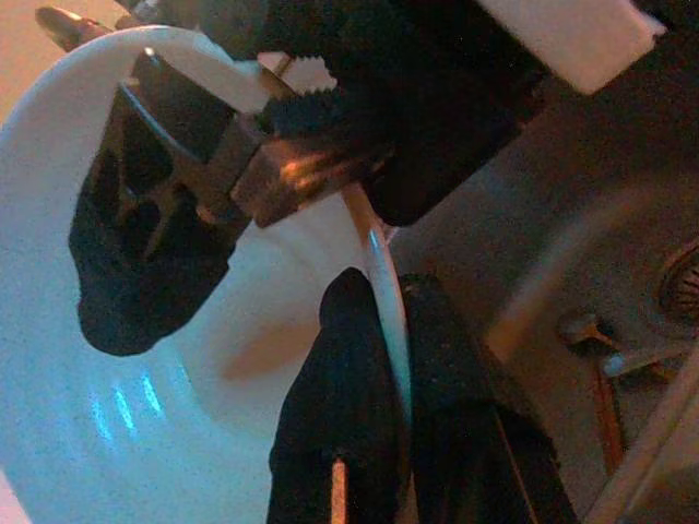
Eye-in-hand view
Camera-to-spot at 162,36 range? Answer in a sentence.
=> The spot at 162,36 sits about 0.080m away.
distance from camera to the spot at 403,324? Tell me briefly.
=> Looks like 0.070m.
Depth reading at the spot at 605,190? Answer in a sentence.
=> I'd say 0.444m.
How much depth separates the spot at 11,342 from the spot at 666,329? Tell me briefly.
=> Estimated 0.228m.
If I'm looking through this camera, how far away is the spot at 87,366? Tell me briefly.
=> Close to 0.157m.
